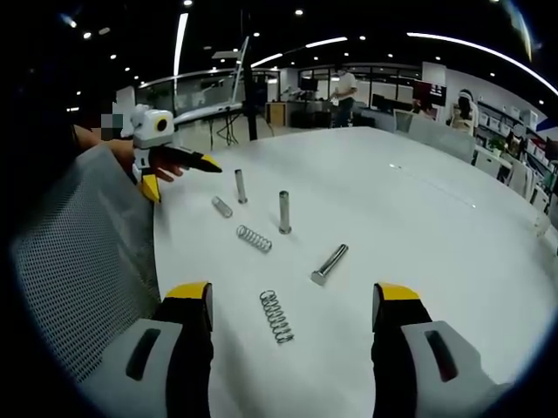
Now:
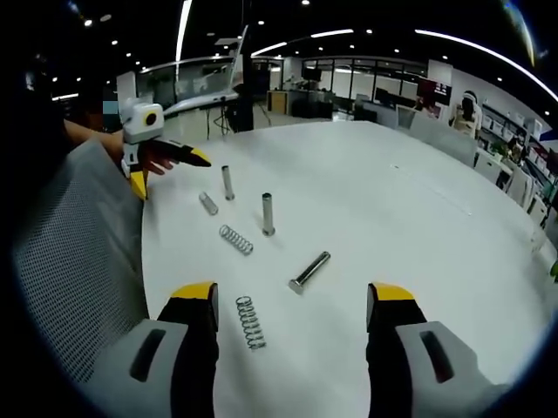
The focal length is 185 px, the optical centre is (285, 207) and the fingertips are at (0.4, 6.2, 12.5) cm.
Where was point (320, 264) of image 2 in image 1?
[340, 256]
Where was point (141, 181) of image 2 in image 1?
[154, 184]
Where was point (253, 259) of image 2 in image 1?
[272, 256]
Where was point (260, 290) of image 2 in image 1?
[283, 285]
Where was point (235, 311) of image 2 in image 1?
[260, 306]
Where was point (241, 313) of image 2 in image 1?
[266, 307]
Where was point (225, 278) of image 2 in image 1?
[244, 275]
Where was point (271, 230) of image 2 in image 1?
[288, 228]
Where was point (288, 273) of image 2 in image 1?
[308, 267]
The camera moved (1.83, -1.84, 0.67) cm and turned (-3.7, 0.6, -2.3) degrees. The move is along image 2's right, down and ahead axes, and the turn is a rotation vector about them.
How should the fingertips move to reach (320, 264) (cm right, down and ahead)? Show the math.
Same point in image 1: (340, 256)
Lens distortion: small
Corrected for the turn = (340, 256) rotated by (3.7, -0.6, 2.3) degrees = (335, 245)
Disparity in y = 245 - 264 = -19 px
Pixels from centre = 245 - 207 = 38 px
Depth = (focal length * move down - pixels from centre * move ahead) / disparity = (185 * (-1.84) - 38 * 0.67) / (-19) = (-340.4 - 25.46) / (-19) = -365.86 / (-19) = 19.3 cm
Right of the camera: about 3.9 cm
Down from the camera: about 6.3 cm
From the fingertips = (right, down, depth) - fingertips = (3.9, 6.3, 19.3) - (0.4, 6.2, 12.5) = (3.5, 0.1, 6.8) cm
Would closing now pinch that exact spot? no
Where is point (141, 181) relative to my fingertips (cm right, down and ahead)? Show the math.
Same point in image 1: (154, 184)
Lens distortion: significant, but it mostly cancels in the depth
Corrected for the turn = (154, 184) rotated by (3.7, -0.6, 2.3) degrees = (151, 166)
Disparity in y = 166 - 181 = -15 px
Pixels from centre = 166 - 207 = -41 px
Depth = (focal length * move down - pixels from centre * move ahead) / disparity = (185 * (-1.84) - (-41) * 0.67) / (-15) = (-340.4 - (-27.47)) / (-15) = -312.93 / (-15) = 20.9 cm
Right of the camera: about -21.1 cm
Down from the camera: about -3.7 cm
From the fingertips = (right, down, depth) - fingertips = (-21.1, -3.7, 20.9) - (0.4, 6.2, 12.5) = (-21.5, -9.9, 8.4) cm
Would closing now pinch that exact spot? no
